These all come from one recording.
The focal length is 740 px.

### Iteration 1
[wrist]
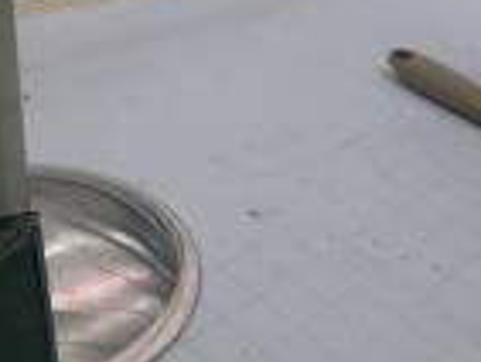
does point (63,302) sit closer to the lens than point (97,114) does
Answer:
Yes

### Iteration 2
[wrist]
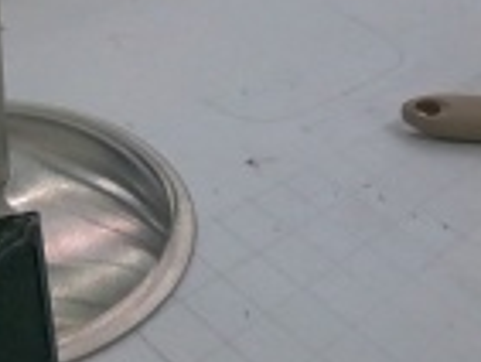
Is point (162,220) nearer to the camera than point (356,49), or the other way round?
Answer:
Point (162,220)
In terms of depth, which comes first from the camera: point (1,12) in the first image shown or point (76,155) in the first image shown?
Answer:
Point (1,12) in the first image shown
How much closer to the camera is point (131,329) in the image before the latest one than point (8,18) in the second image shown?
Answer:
0.116 m
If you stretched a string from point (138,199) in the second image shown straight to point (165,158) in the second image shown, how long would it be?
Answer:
0.028 m
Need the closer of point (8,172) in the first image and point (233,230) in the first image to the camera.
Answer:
Point (8,172) in the first image
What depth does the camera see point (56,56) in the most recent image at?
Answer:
0.378 m
